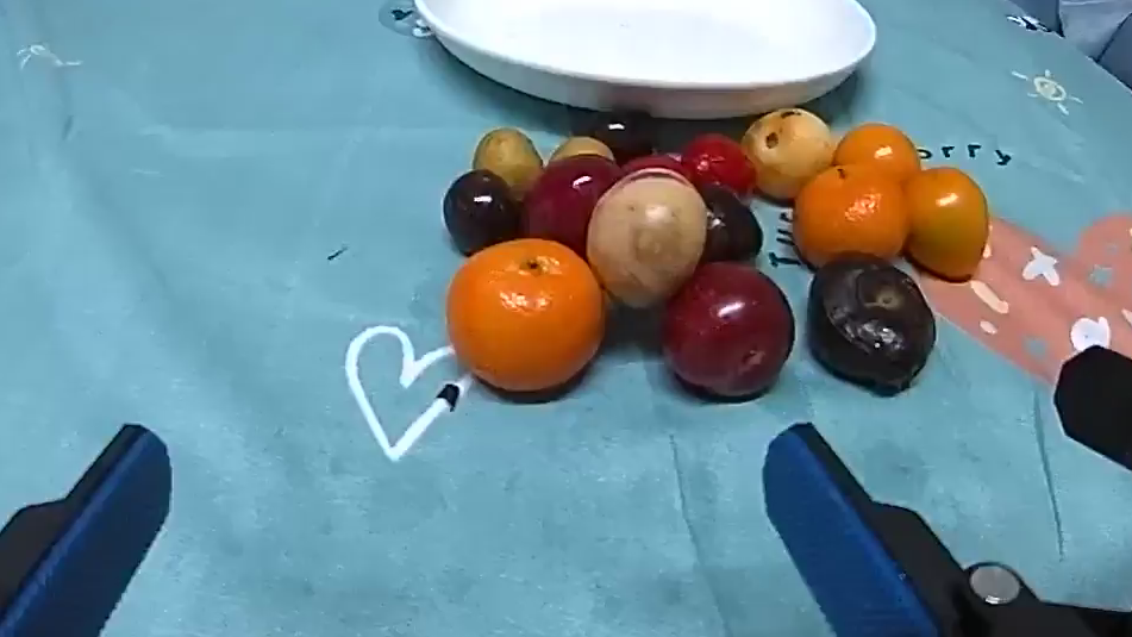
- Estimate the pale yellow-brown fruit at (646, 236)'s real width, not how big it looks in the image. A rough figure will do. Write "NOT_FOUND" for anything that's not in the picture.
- 4 cm
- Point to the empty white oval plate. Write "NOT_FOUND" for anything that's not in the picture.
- (644, 19)
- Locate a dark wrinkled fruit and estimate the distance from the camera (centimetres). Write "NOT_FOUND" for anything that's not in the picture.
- (870, 323), 20 cm
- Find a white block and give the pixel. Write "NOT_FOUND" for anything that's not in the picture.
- NOT_FOUND
